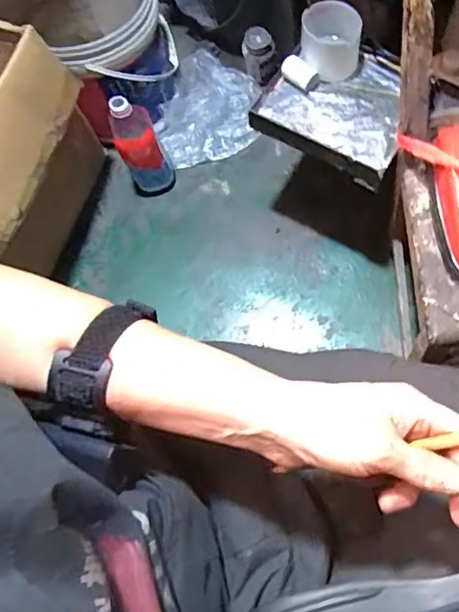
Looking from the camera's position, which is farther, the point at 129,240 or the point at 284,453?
the point at 129,240

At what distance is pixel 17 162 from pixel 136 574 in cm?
62.7

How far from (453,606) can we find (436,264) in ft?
1.472

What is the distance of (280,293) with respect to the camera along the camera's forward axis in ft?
3.156

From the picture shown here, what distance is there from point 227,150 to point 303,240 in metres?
0.237

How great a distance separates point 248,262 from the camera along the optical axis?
3.237 feet

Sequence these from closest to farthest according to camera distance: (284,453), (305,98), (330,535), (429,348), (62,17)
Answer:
(284,453), (330,535), (429,348), (305,98), (62,17)

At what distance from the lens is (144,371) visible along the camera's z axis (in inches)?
13.40

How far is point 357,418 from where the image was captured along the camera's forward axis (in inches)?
12.03

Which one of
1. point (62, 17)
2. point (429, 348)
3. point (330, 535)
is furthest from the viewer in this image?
point (62, 17)

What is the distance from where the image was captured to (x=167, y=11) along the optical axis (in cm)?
107.9

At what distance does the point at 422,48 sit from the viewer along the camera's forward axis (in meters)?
0.552

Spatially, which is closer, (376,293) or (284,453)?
(284,453)

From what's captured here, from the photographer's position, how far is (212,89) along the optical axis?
3.402 feet

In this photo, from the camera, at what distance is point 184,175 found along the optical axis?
1.033 m

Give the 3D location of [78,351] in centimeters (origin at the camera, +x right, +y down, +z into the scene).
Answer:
(-8.5, 2.4, 34.5)

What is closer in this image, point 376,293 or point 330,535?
point 330,535

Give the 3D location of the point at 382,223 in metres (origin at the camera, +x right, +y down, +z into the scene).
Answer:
(0.287, -0.155, 0.939)

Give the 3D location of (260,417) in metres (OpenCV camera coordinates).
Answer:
(0.021, 0.063, 0.318)

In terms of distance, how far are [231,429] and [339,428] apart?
0.212 ft

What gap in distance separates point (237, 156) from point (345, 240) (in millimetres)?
268

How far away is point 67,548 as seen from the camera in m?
0.295

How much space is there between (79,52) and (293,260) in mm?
479
